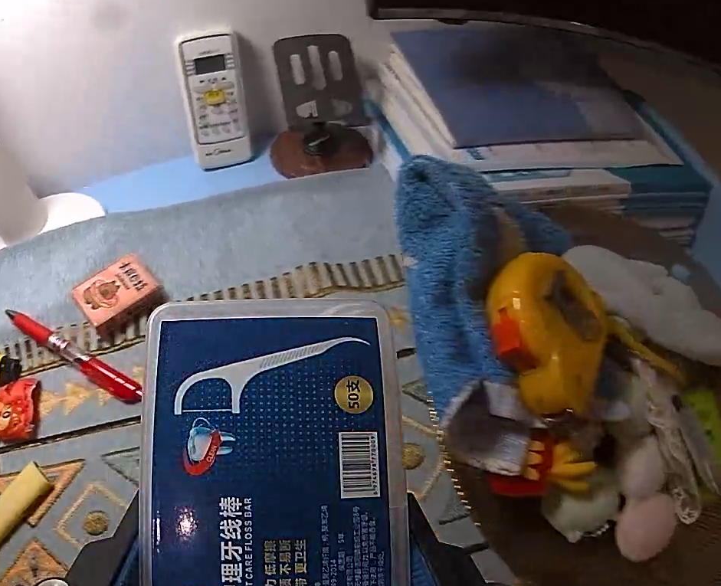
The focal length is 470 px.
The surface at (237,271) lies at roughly 34.6 cm from the camera.
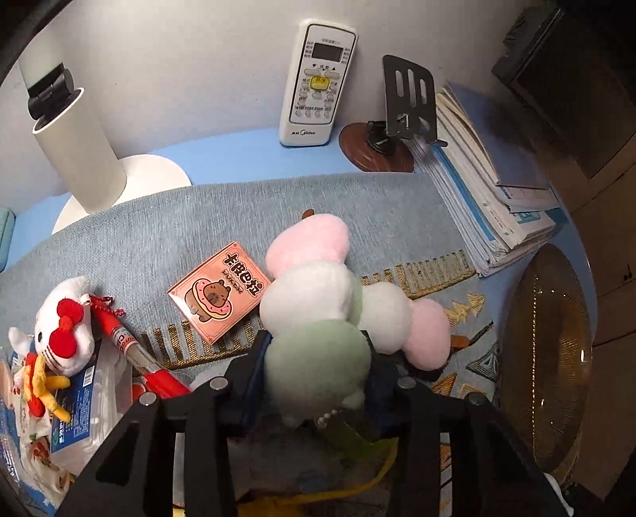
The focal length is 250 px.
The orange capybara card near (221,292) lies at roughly 13.8 cm from the camera.
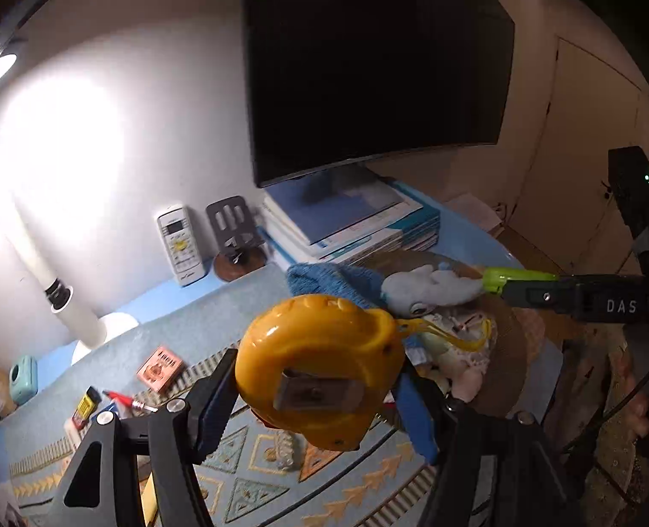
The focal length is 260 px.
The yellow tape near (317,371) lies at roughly 8.9 cm from the camera.
